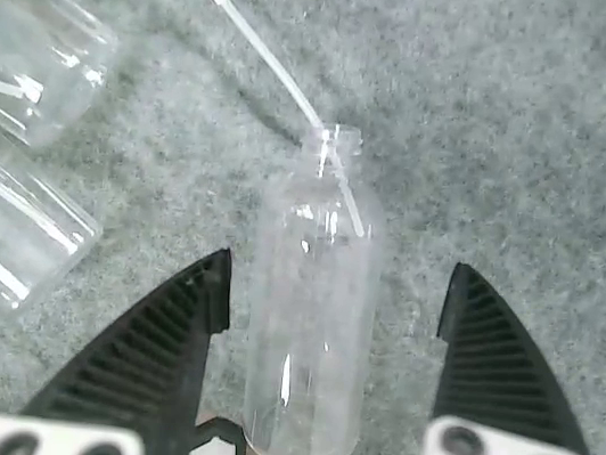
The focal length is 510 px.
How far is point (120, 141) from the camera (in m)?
0.178
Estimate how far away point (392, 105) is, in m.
0.176
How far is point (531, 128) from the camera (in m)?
0.179
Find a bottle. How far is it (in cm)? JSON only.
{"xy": [314, 266], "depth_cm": 18.7}
